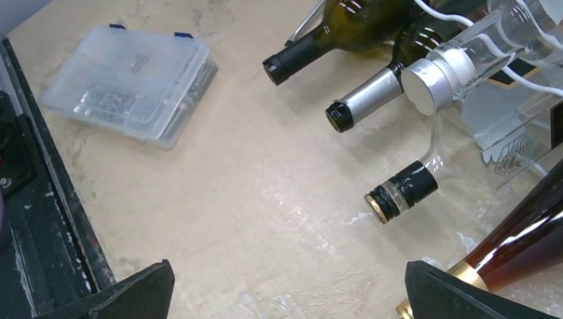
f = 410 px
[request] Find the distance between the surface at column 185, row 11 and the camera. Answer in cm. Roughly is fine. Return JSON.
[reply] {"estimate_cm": 60}
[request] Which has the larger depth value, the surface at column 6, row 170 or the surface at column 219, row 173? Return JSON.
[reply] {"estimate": "surface at column 6, row 170"}
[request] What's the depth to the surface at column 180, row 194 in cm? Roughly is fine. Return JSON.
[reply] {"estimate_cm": 45}
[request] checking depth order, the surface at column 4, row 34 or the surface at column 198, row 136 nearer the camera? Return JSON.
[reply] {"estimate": "surface at column 198, row 136"}
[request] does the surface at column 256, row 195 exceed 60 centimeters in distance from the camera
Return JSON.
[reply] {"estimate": false}
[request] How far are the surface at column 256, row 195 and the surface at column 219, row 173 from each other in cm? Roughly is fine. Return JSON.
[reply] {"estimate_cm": 6}
